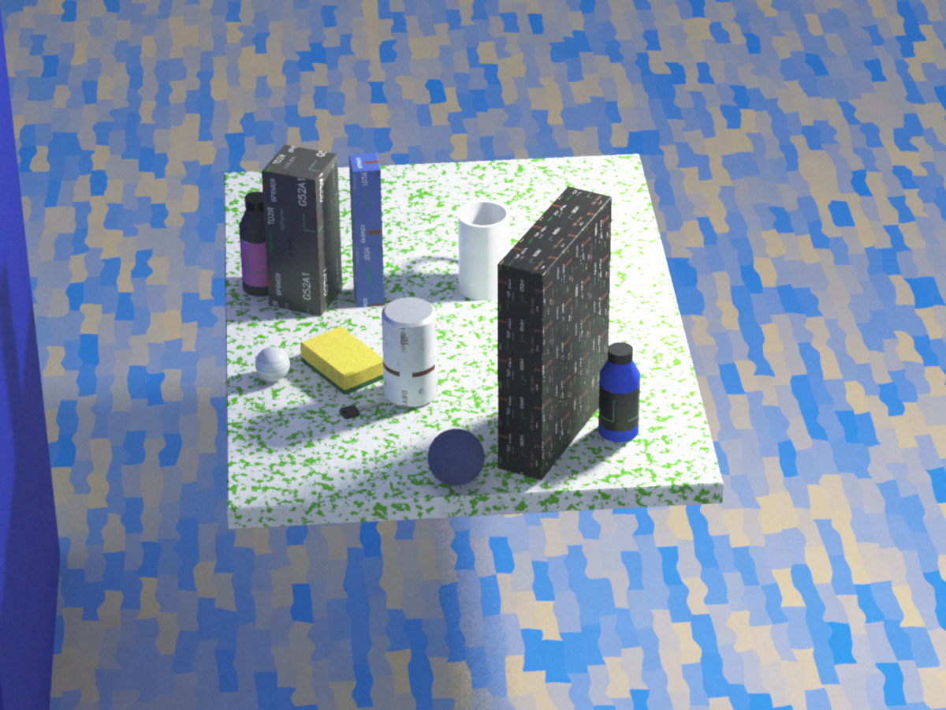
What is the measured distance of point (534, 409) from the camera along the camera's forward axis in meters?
3.301

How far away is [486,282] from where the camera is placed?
3.667 m

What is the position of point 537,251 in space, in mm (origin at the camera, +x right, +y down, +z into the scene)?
(73, -117, 3238)

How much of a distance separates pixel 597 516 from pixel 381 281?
866 millimetres

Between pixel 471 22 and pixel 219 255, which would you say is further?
pixel 471 22

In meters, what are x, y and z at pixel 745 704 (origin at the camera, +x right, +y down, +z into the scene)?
(0.382, 0.490, 4.015)

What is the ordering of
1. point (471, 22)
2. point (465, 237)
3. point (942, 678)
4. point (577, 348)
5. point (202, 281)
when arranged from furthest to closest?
point (471, 22) → point (202, 281) → point (942, 678) → point (465, 237) → point (577, 348)

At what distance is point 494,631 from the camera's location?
163.57 inches

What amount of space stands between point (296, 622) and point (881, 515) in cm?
91.9

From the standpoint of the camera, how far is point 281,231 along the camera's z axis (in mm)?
3603

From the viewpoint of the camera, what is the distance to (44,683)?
3.963m

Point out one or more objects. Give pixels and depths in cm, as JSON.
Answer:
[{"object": "ball", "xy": [456, 457], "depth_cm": 330.2}]

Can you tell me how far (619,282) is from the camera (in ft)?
12.195

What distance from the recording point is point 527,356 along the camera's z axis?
326.5cm

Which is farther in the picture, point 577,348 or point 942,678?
point 942,678

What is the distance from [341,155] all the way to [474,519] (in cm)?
115.7

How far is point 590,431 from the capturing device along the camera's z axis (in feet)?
11.274

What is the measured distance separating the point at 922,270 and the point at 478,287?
1.516 meters
